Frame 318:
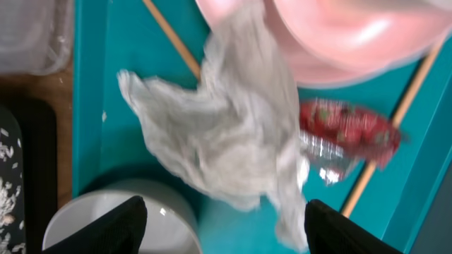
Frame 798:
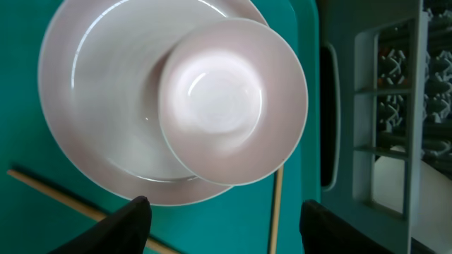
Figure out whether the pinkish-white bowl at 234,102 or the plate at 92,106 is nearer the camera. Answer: The plate.
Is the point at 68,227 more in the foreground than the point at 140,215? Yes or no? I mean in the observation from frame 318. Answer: no
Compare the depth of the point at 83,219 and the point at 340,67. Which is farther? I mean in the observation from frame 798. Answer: The more distant is the point at 340,67.
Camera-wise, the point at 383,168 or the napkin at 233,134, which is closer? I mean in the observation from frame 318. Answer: The napkin at 233,134 is in front.
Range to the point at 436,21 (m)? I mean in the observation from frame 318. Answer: Roughly 0.159 m from the viewpoint.
